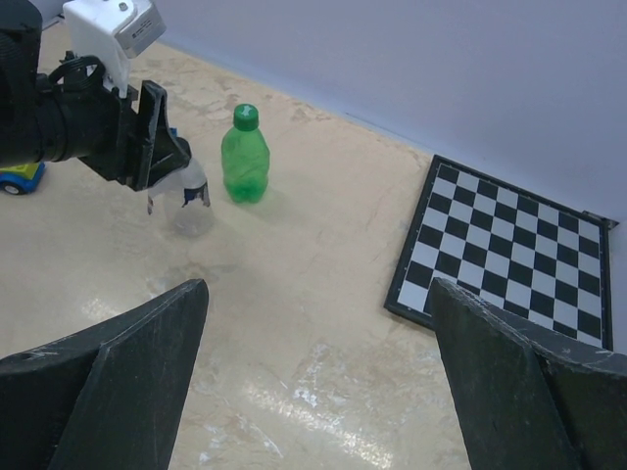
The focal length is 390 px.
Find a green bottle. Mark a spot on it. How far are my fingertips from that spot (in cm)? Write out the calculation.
Where the fingertips would meet: at (317, 287), depth ≈ 14.9 cm
Green bottle: at (245, 149), depth ≈ 48.8 cm
Ahead = object depth - fingertip depth = 48.8 - 14.9 = 33.9 cm
Right of the fingertips ≈ -9.5 cm
Down from the fingertips ≈ -13.4 cm
Total distance = √(ahead² + right² + down²) = √(33.9² + (-9.5)² + (-13.4)²) = 37.7 cm
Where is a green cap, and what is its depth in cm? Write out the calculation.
Pixel: (245, 115)
Edges: (245, 104), (245, 130)
Apparent size = 130 - 104 = 26 px
Real size ≈ 3.1 cm
Distance = focal length · real size / apparent size = 390 · 3.1 / 26 = 46.5 cm
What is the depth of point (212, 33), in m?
0.732
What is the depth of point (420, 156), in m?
0.698
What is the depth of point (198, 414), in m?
0.427
